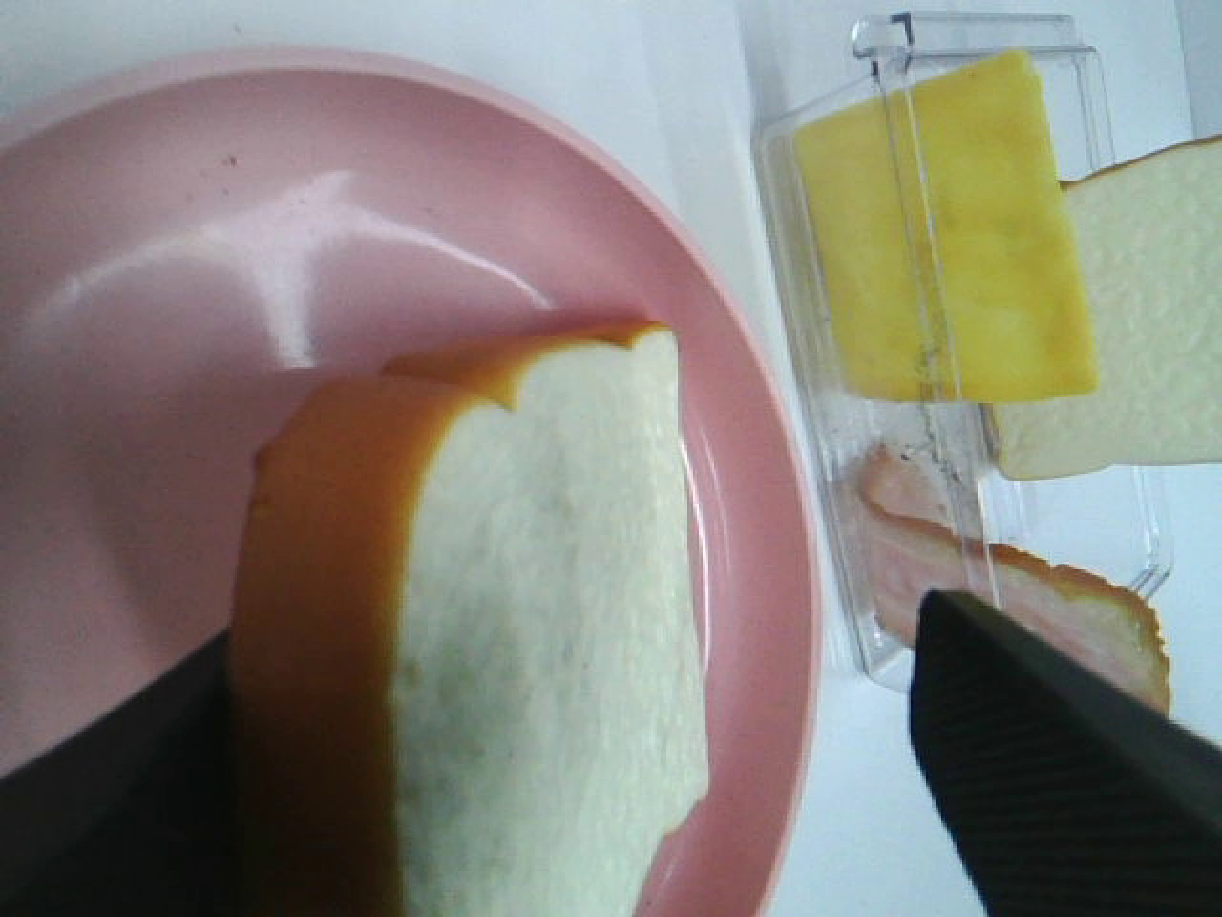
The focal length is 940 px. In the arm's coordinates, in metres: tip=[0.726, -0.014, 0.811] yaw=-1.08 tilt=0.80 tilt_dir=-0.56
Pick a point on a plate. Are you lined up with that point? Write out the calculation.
Plate: pixel (235, 228)
Going straight down, the gripper lands at: (330, 581)
Offset right in the picture ≈ -0.018 m
Offset up in the picture ≈ 0.063 m
Picture right, in the arm's axes = (cos(yaw), sin(yaw)) = (cos(-1.08), sin(-1.08)) = (0.471, -0.882)
Picture up, in the arm's axes = (-sin(yaw), cos(yaw)) = (0.882, 0.471)
Move = offset right * picture right + offset up * picture up = -0.018 * (0.471, -0.882) + 0.063 * (0.882, 0.471) = (0.047, 0.046) m
Target = tip + move = (0.726, -0.014) + (0.047, 0.046) = (0.773, 0.032) m
Distance to move = sqrt(0.047^2 + 0.046^2) = 0.066 m
Lined up (within 0.02 m)? 0.066 >= 0.02, so no
